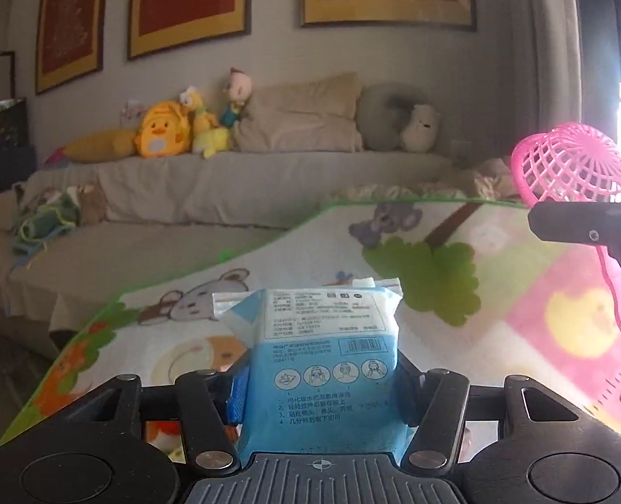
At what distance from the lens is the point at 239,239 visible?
1.200 metres

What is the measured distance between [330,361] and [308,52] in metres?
1.462

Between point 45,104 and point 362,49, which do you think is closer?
point 362,49

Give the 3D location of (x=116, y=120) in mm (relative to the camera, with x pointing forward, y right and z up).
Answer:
(1628, -1026, 705)

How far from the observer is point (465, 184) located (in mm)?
765

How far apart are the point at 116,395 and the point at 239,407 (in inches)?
1.42

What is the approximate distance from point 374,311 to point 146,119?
5.463 feet

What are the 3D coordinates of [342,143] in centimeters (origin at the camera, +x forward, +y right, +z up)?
(120.7, 10.7, 37.5)

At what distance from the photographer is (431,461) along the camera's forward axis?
58mm

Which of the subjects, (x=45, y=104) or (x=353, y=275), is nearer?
(x=353, y=275)

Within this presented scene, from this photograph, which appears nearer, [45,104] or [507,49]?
[507,49]

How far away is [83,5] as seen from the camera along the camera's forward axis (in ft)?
4.685

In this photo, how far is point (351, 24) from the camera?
4.018ft

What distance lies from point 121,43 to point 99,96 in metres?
0.319

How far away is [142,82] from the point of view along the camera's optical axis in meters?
1.523

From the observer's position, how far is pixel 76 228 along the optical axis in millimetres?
1349

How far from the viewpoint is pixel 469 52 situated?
1142 millimetres

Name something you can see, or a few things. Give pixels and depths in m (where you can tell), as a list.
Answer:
- cartoon play mat (203, 335): 0.567 m
- beige sofa (203, 200): 1.372 m
- strainer (570, 165)
